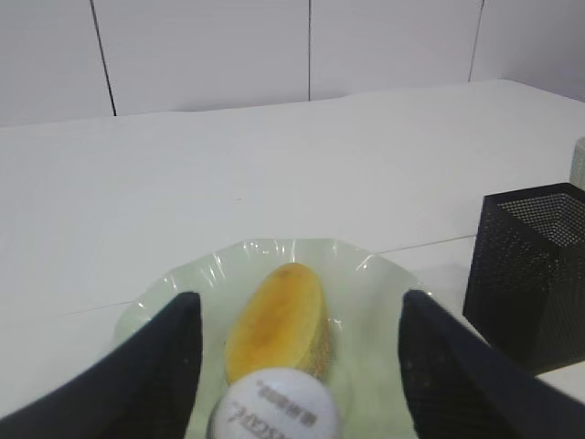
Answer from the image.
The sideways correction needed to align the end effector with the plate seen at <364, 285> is 51 millimeters right.
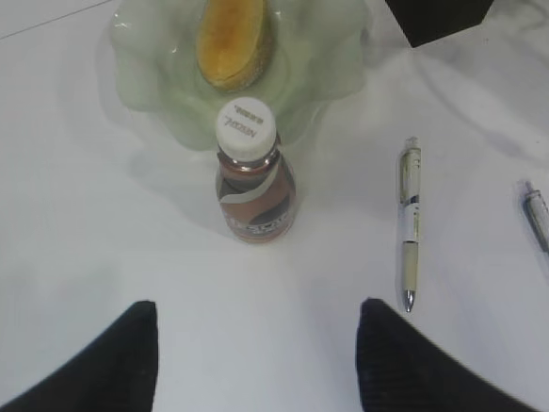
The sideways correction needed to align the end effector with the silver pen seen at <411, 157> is 135 millimeters right.
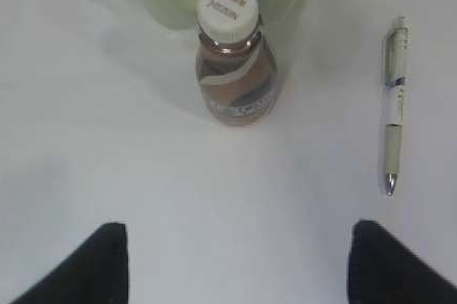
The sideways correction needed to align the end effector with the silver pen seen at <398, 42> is 134 millimeters right.
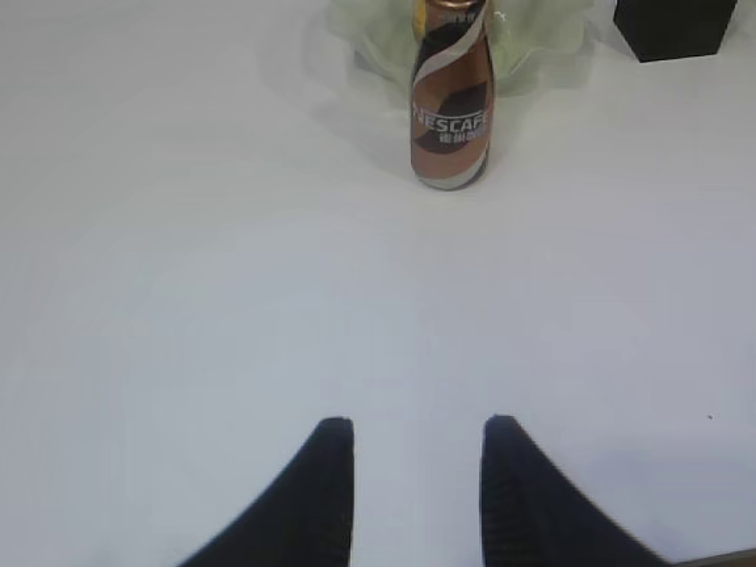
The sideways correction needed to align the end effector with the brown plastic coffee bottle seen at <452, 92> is 25 millimeters right.
